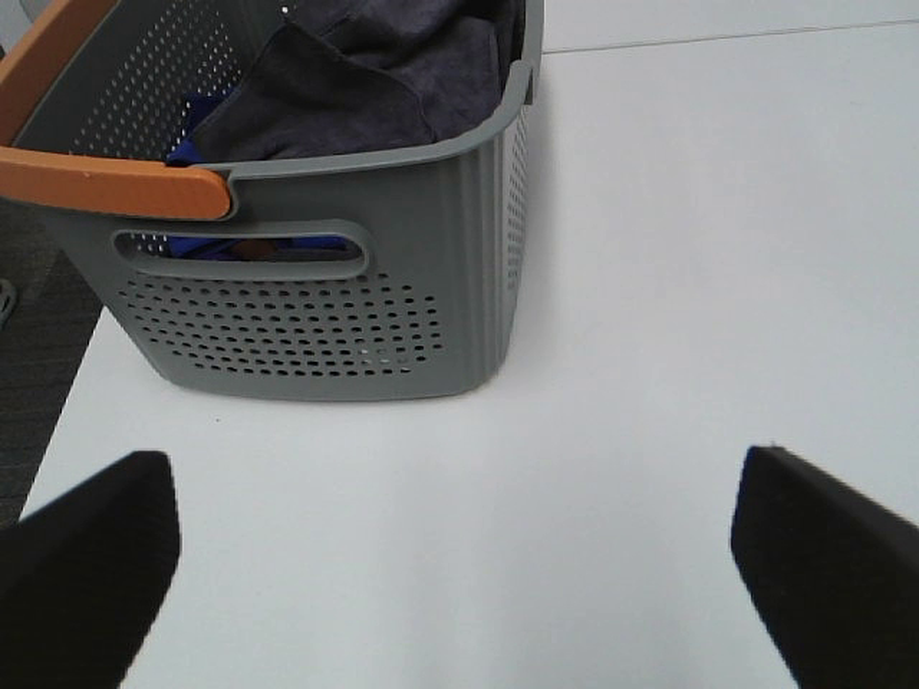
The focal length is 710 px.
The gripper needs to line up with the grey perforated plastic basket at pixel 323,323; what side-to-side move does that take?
Close to 2.6 in left.
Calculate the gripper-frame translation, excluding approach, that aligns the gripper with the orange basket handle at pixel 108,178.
Move 5.5 in left and 0.8 in up to align with the orange basket handle at pixel 108,178.
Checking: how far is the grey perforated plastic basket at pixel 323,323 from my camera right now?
Around 14.6 in.
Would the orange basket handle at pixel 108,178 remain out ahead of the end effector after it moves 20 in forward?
No
